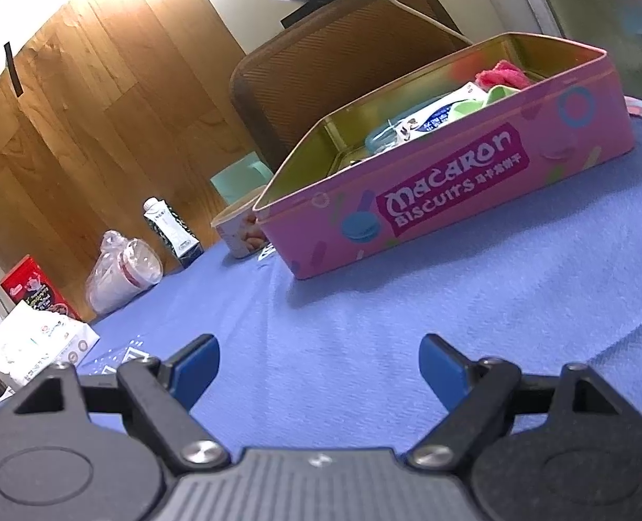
The segment joining the spot at pixel (551, 206) and the red cloth at (503, 71) has a length of 20.1 centimeters.
The distance separating the spot at pixel (430, 242) and the spot at pixel (563, 280) is roughly 10.8 centimeters.
The z-distance from the camera to the red cloth at (503, 71) is 33.2 centimeters.
As far as I can tell, the spot at pixel (256, 373) is 24.8 centimeters from the camera.
The camera is separated from the spot at pixel (551, 206) by 21.5 centimeters.
The estimated depth of the spot at pixel (207, 165) from the camera is 63.5 centimeters.
The spot at pixel (256, 373) lies at a distance from the spot at pixel (264, 63) of about 47.8 centimeters.
